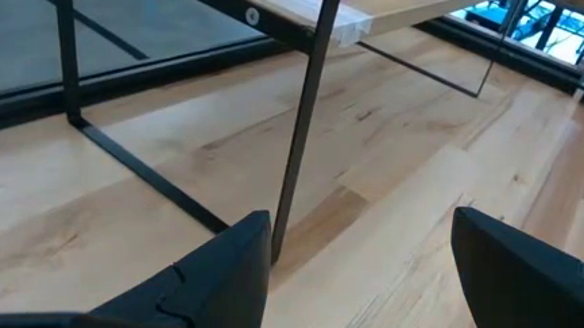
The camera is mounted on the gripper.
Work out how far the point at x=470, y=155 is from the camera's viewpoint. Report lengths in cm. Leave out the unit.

42.0

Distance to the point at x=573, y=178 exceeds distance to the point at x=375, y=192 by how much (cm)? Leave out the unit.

7.7

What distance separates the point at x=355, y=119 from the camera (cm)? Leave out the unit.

43.5

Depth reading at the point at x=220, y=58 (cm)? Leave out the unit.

46.7

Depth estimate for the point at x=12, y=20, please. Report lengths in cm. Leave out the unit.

227.3

